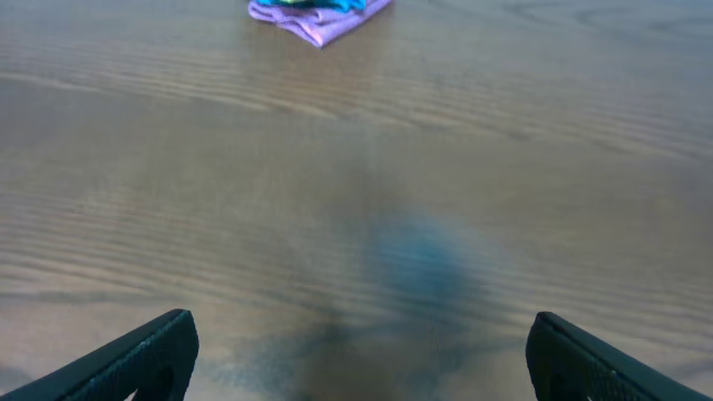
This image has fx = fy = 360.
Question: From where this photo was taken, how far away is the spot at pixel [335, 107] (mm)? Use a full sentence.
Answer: The photo places the spot at pixel [335, 107] at a depth of 339 millimeters.

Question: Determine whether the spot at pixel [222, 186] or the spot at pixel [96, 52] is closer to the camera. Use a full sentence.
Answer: For the spot at pixel [222, 186] versus the spot at pixel [96, 52], closer to the camera is the spot at pixel [222, 186].

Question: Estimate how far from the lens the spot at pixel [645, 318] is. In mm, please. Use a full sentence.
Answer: The camera sees the spot at pixel [645, 318] at a depth of 243 millimeters.

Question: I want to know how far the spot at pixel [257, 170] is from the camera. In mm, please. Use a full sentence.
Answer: From the lens, the spot at pixel [257, 170] is about 290 millimeters away.

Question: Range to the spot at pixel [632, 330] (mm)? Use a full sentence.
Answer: The spot at pixel [632, 330] lies at roughly 237 millimeters from the camera.

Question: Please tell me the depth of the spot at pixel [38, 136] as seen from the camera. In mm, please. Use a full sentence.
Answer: The depth of the spot at pixel [38, 136] is 294 millimeters.

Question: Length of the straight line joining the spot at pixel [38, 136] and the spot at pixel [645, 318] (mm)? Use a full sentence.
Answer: Between the spot at pixel [38, 136] and the spot at pixel [645, 318], the distance is 480 millimeters.

